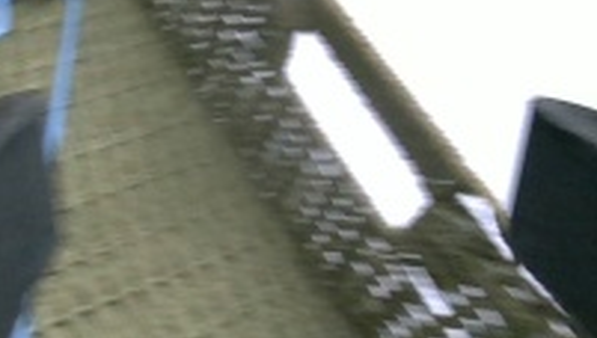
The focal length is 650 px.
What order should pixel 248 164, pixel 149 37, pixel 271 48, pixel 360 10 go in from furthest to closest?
1. pixel 360 10
2. pixel 149 37
3. pixel 248 164
4. pixel 271 48

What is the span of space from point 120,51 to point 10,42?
0.180 feet

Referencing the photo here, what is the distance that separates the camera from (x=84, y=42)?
0.333m

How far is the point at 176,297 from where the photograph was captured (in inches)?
10.44

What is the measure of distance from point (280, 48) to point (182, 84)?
8.4 cm

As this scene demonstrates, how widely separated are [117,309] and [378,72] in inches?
5.42

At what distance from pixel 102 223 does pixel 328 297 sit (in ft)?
0.345

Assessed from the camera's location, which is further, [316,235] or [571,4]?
[571,4]

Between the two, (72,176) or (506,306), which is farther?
(72,176)

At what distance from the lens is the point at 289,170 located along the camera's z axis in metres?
0.290

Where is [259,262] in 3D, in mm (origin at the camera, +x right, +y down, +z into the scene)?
(-18, 42, 289)

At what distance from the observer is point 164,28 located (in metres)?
0.346

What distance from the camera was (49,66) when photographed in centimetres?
31.6

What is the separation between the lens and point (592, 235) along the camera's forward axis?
93mm

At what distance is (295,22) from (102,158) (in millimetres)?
110

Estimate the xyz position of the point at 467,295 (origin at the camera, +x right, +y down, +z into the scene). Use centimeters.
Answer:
(5.8, 4.4, 22.6)

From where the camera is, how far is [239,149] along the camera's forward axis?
0.318 m

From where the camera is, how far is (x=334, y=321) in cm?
28.3

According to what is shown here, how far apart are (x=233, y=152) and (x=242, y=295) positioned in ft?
0.253

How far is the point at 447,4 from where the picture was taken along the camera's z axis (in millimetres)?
468

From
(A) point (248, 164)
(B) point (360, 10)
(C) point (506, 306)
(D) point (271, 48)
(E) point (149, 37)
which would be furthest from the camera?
(B) point (360, 10)

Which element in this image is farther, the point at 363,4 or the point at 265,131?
the point at 363,4

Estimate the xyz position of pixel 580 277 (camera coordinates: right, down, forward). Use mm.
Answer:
(40, 16, 95)
